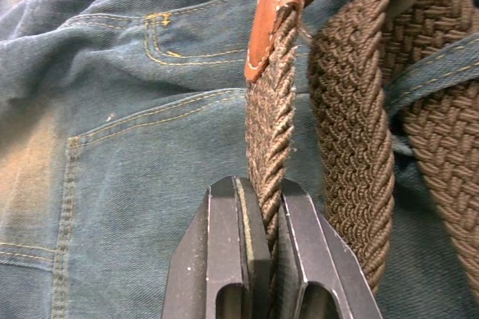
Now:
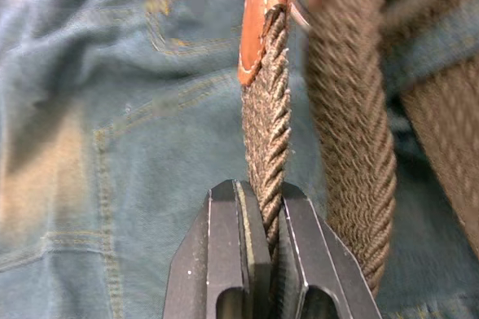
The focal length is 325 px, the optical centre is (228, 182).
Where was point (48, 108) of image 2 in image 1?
[23, 108]
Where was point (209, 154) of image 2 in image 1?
[190, 174]
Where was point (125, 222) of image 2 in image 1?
[85, 239]
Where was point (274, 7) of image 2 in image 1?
moved
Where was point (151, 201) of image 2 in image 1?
[118, 219]
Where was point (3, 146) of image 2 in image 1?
out of view
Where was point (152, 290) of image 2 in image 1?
out of view
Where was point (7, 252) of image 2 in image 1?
out of view
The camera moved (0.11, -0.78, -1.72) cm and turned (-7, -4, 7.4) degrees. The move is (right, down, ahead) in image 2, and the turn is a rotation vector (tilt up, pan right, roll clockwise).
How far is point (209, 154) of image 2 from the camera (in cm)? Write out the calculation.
Match in image 1: (190, 174)
Lens distortion: small
Without the rotation = (190, 174) rotated by (7, 4, -7.4) degrees = (209, 138)
Disparity in y = 138 - 154 = -16 px
Pixels from centre = 138 - 182 = -44 px
Depth = (focal length * move down - pixels from centre * move ahead) / disparity = (325 * (-0.78) - (-44) * (-1.72)) / (-16) = (-253.5 - 75.68) / (-16) = -329.18 / (-16) = 20.6 cm
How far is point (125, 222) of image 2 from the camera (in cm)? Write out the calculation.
Match in image 1: (85, 239)
Lens distortion: small
Without the rotation = (85, 239) rotated by (7, 4, -7.4) degrees = (119, 214)
Disparity in y = 214 - 222 = -8 px, too small to triangulate
Depth by eye ~ 24.2 cm
